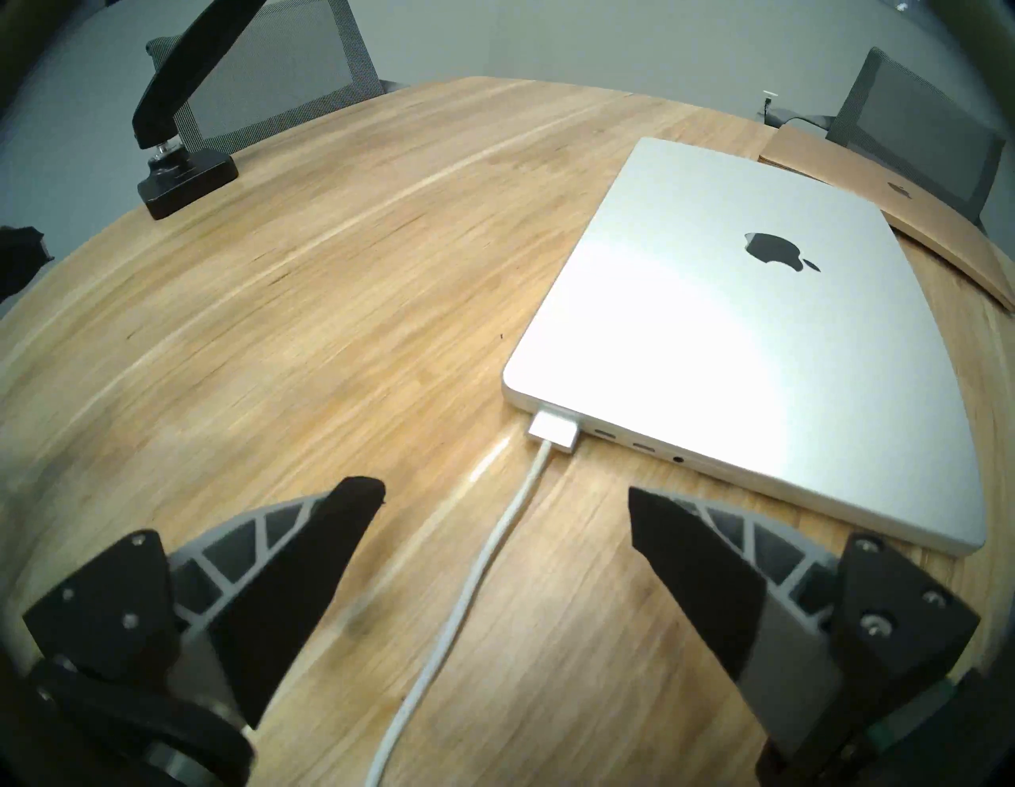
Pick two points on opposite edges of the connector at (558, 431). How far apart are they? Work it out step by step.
Physical size ≈ 1.8 cm
Edges: (532, 420), (577, 440)
Size in the image = √((577 − 532)² + (440 − 420)²) = 49 px
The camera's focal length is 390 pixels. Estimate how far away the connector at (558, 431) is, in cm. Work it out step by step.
Depth = focal length × physical size ÷ size in the image = 390 × 1.8 ÷ 49 = 14.3 cm
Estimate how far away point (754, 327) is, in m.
0.168
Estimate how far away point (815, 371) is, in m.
0.151
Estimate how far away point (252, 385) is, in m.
0.177
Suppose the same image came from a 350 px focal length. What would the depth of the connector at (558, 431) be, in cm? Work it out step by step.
Depth = focal length × physical size ÷ size in the image = 350 × 1.8 ÷ 49 = 12.9 cm
